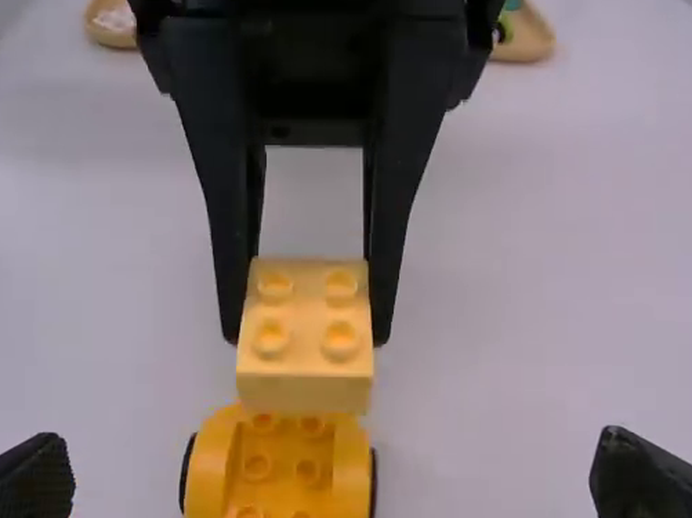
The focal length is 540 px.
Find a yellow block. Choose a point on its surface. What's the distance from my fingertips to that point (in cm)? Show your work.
Where the fingertips would meet: at (330, 460), depth ~ 9.5 cm
Yellow block: at (304, 359), depth ~ 12.8 cm
Forward = object depth - fingertip depth = 12.8 - 9.5 = 3.3 cm
Right of the fingertips ~ -0.6 cm
Down from the fingertips ~ -1.2 cm
Total distance = sqrt(forward**2 + right**2 + down**2) = sqrt(3.3**2 + (-0.6)**2 + (-1.2)**2) = 3.6 cm
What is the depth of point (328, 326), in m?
0.133
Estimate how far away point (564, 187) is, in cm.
32.4
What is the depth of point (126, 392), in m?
0.215
